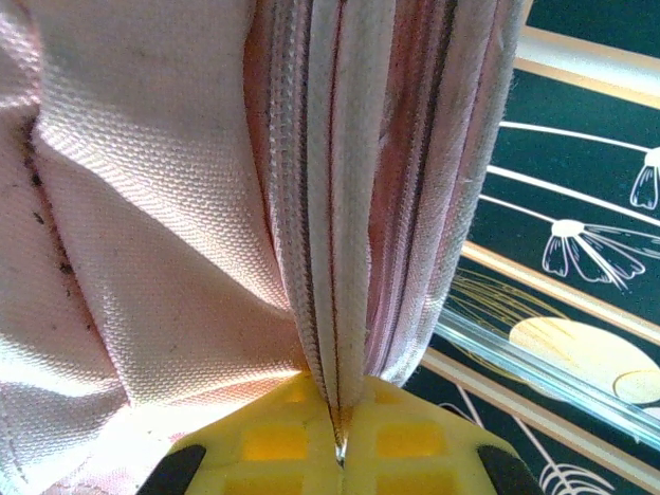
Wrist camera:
Estimate the distance from the camera to the surface at <237, 373>. 92 millimeters
Quick one: depth of the surface at <477, 321>? 853 millimeters
Could you tell me how far apart the surface at <359, 261> and the surface at <439, 234> really are? 19 millimeters
Which of these two is further from the camera: the surface at <606, 413>, the surface at <439, 234>? the surface at <606, 413>
